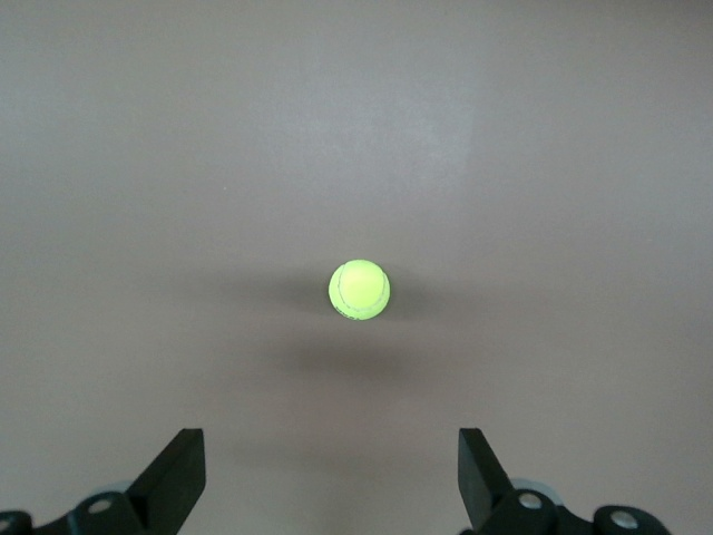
[INFO] fingertip offset to the yellow-green tennis ball located at (x=360, y=290): Right 1.0 cm, up 1.7 cm, forward 29.8 cm
